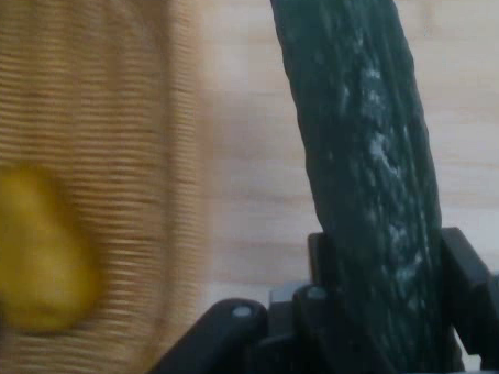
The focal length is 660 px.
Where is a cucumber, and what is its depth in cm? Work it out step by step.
Location: (365, 171)
Edges: (305, 145), (423, 118)
Span in the image = √((423 − 305)² + (145 − 118)²) = 121 px
True span ≈ 3.0 cm
Distance = focal length × true span / span in the image = 660 × 3.0 / 121 = 16.4 cm
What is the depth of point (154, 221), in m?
0.370
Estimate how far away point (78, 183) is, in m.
0.382
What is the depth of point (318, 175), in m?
0.161
